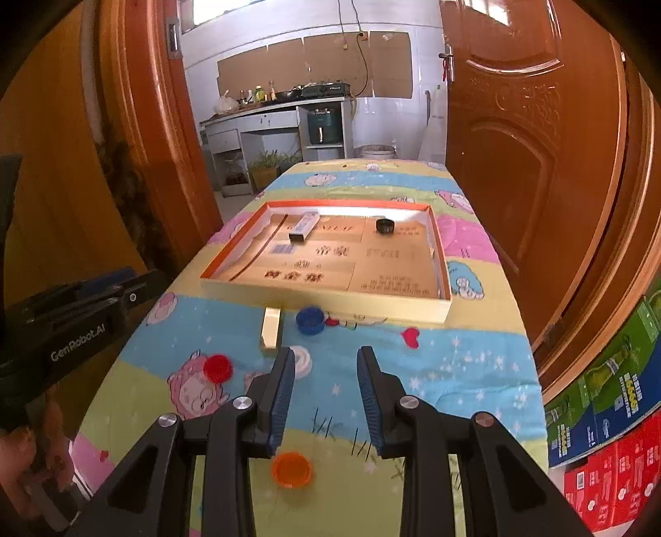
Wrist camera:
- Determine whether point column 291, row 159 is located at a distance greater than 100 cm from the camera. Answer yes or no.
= Yes.
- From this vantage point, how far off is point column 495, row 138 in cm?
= 58.6
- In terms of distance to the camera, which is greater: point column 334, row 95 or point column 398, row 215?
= point column 334, row 95
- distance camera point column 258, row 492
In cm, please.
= 14.7
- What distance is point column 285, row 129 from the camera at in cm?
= 181.6
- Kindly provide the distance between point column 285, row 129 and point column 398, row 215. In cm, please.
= 191.7
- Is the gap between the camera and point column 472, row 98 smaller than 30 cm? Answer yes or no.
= No.
